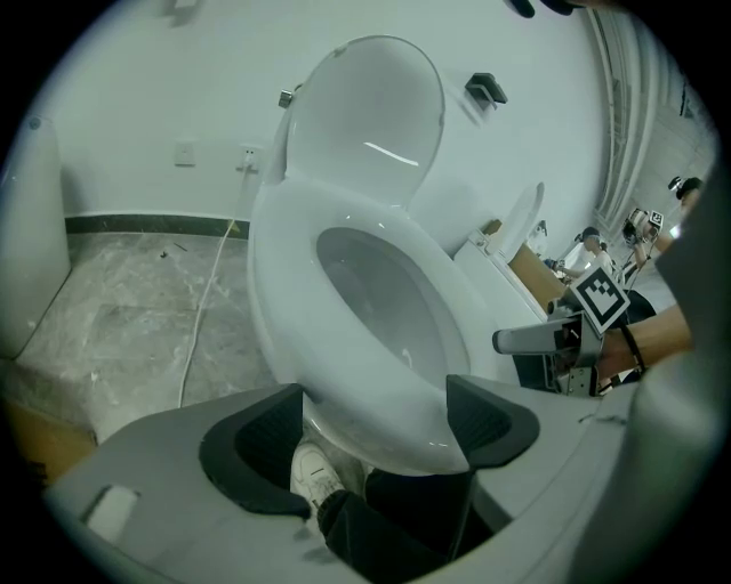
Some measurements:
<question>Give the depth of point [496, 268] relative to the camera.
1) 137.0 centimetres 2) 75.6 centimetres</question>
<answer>2</answer>
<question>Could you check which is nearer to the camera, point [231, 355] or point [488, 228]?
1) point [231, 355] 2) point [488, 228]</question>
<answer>1</answer>
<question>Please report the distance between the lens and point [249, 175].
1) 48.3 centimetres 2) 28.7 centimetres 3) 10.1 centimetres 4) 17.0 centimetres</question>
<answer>1</answer>
